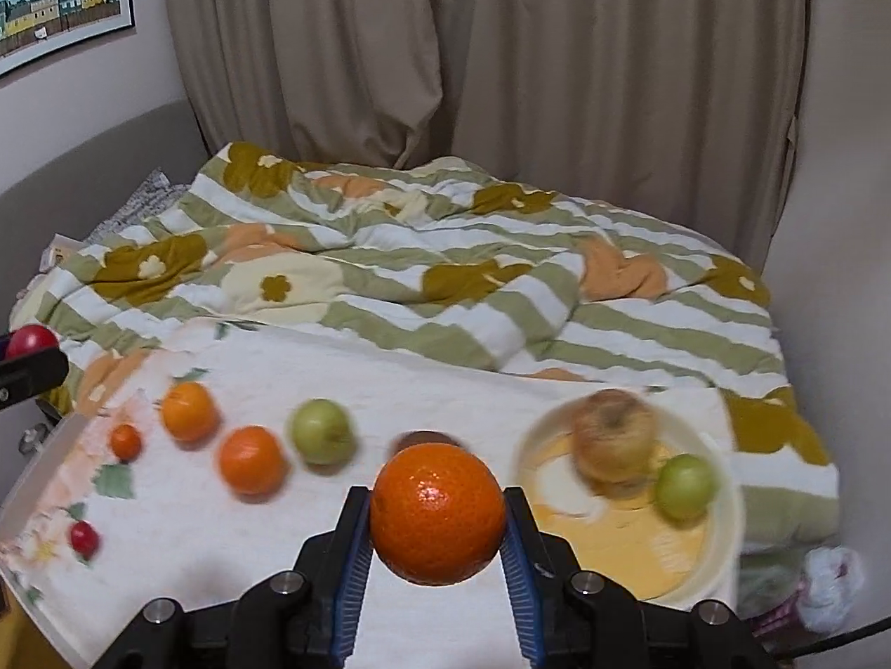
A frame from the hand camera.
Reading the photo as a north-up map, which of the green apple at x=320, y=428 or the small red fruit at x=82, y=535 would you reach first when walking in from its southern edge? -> the small red fruit
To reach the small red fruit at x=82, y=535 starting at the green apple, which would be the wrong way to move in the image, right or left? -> right
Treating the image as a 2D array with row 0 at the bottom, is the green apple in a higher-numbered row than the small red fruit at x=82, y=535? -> yes
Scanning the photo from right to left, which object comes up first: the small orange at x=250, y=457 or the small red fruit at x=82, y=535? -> the small orange
